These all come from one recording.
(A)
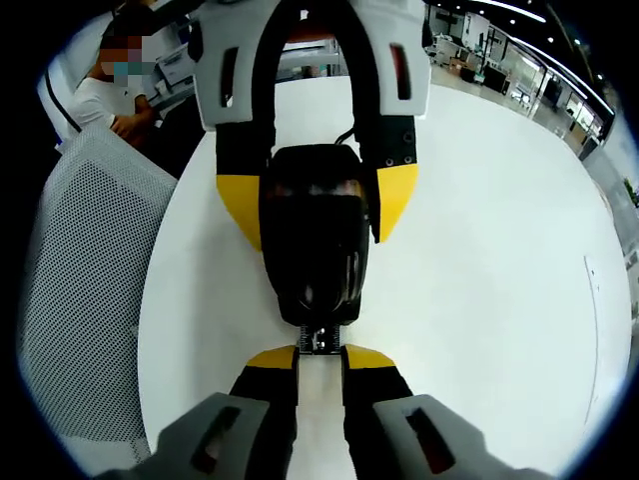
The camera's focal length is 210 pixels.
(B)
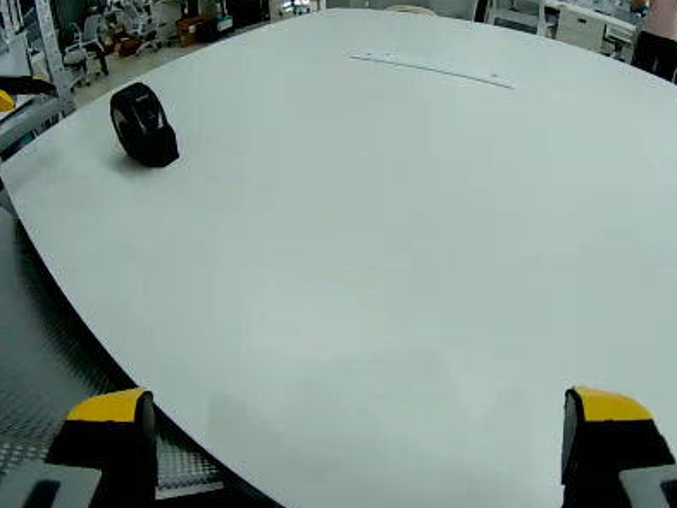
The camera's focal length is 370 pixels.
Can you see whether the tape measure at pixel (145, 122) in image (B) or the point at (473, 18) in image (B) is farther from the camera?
point at (473, 18) in image (B)
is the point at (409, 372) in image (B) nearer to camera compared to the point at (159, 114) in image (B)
Yes
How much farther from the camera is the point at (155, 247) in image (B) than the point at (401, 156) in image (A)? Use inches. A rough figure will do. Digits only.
8
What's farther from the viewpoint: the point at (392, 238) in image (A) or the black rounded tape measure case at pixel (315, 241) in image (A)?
point at (392, 238) in image (A)
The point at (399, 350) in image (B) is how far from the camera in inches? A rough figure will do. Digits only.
8
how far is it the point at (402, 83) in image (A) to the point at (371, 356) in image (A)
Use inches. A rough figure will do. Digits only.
5
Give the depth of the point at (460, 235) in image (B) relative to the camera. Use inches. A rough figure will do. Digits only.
10
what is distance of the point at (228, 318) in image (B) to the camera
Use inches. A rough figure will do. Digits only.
9
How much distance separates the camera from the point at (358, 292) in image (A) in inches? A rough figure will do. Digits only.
4
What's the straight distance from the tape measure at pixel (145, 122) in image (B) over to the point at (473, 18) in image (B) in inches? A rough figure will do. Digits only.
46
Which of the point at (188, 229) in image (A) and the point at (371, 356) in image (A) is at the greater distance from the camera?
point at (188, 229) in image (A)
